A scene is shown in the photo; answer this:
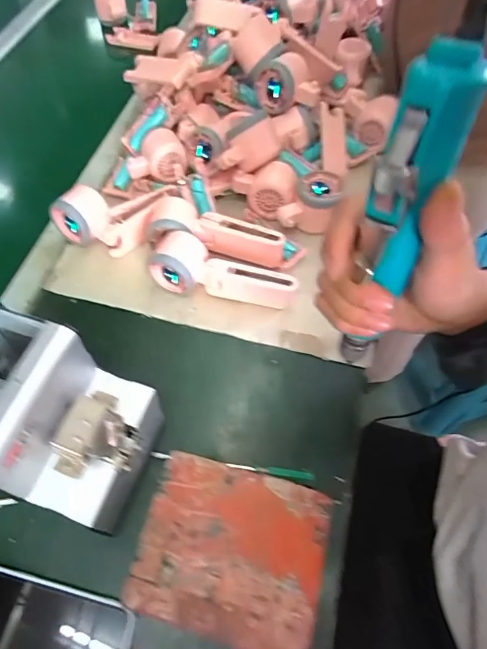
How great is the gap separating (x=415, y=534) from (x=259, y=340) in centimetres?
35.6

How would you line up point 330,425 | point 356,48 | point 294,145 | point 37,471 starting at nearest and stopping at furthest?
point 37,471 → point 330,425 → point 294,145 → point 356,48

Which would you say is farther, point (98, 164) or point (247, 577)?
point (98, 164)

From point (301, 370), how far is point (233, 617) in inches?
9.64

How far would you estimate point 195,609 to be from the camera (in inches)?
10.76

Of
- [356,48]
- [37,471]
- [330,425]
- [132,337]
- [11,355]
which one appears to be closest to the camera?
[37,471]

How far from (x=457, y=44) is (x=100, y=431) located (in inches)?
11.64

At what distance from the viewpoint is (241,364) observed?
1.433ft

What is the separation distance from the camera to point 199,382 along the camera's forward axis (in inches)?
16.61

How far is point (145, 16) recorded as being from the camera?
82.0 centimetres

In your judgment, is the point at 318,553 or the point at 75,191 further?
the point at 75,191

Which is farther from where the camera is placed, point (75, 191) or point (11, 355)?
point (75, 191)

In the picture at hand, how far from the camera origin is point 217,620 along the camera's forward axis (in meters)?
0.271

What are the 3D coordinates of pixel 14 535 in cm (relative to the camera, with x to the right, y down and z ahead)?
(-21.0, 19.3, 32.3)

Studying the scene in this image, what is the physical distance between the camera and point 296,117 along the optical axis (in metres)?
0.572

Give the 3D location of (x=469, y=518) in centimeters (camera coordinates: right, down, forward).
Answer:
(21.2, 18.5, 37.6)

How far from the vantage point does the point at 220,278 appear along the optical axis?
45.5 cm

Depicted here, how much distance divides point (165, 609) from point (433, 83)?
0.351 m

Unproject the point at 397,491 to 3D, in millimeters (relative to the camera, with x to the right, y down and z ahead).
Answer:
(219, 243, 568)

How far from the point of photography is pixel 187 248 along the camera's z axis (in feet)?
1.542

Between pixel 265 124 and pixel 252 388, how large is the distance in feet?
1.058

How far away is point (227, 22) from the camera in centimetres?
62.8

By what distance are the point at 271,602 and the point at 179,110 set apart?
593 mm
